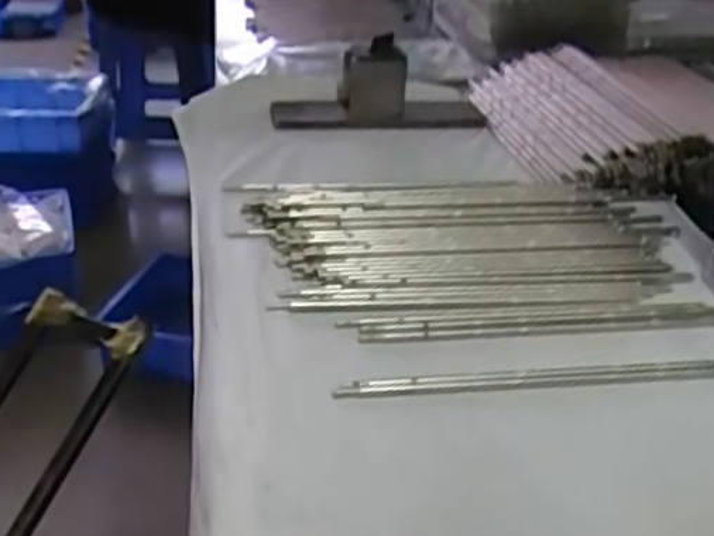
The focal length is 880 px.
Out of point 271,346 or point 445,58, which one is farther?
point 445,58

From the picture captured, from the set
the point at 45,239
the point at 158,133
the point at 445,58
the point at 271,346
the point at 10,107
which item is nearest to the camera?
the point at 271,346

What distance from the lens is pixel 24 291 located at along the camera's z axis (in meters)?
1.609

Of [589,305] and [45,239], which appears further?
[45,239]

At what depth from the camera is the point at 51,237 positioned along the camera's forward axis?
164.8cm

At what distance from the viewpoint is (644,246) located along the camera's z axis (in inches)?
25.75

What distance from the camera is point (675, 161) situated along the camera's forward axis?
717 mm

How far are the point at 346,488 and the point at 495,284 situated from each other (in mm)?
222

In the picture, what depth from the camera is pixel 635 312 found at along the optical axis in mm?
596

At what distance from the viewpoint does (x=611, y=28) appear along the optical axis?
0.987 metres

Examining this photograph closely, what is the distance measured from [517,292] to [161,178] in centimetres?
187.7

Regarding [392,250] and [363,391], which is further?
[392,250]

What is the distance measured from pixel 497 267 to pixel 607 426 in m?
0.169

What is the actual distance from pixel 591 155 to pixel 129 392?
99.9cm

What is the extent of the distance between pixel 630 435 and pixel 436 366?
0.376 ft

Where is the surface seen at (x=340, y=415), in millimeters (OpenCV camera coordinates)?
(-9, 81, 490)

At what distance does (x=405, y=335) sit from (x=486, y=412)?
83 mm

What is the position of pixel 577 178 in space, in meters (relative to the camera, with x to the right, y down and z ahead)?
(0.177, -0.072, 0.711)

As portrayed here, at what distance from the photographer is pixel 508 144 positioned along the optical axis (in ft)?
2.658

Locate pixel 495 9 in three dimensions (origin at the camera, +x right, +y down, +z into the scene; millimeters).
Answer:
(153, -284, 962)

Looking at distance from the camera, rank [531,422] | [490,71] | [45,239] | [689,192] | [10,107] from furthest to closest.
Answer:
[10,107] → [45,239] → [490,71] → [689,192] → [531,422]

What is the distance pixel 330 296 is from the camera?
23.12 inches

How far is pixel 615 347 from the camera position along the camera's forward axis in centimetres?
55.2
